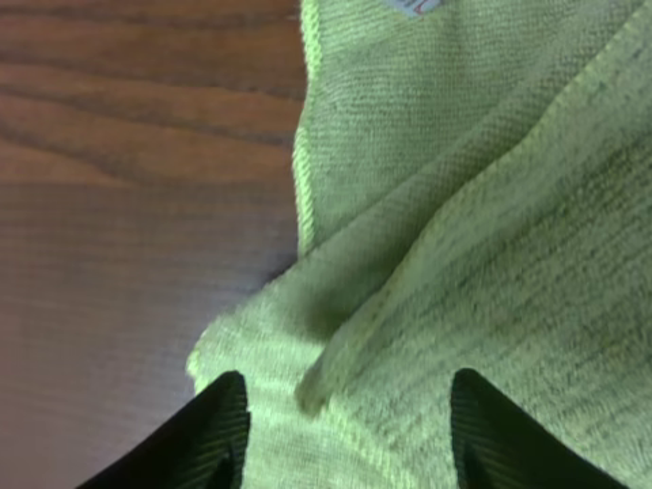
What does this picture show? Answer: A rumpled, light green cloth lies on a dark brown wood-grain surface, with two dark gripper fingers at the bottom edge.
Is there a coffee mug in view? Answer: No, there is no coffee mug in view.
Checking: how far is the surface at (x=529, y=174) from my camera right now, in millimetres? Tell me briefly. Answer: The surface at (x=529, y=174) sits about 112mm away.
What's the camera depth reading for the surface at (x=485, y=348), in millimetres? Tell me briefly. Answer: It's 122mm away.
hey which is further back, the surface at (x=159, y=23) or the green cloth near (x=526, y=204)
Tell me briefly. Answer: The surface at (x=159, y=23) lies farther out.
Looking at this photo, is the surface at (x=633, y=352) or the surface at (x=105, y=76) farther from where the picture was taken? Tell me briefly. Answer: the surface at (x=105, y=76)
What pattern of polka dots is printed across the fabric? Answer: The fabric has no polka dots; it is a plain colour.
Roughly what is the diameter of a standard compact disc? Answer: A standard compact disc is about 12 centimetres across.
